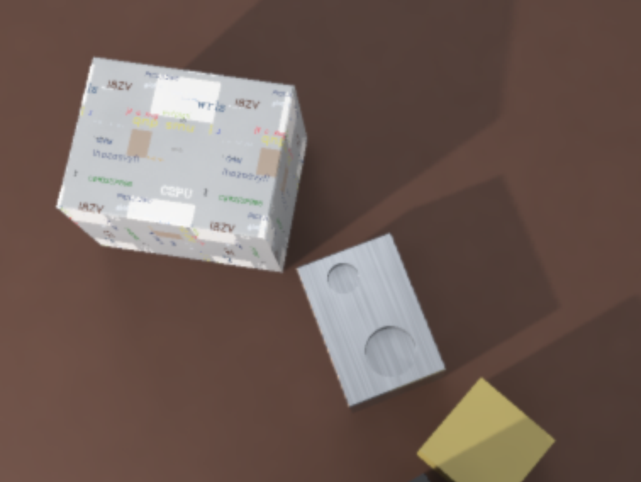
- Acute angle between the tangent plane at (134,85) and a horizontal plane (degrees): 0
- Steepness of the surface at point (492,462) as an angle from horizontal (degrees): 0
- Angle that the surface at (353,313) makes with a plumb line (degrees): 90
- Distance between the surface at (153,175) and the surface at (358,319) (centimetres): 12
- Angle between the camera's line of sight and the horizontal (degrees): 73
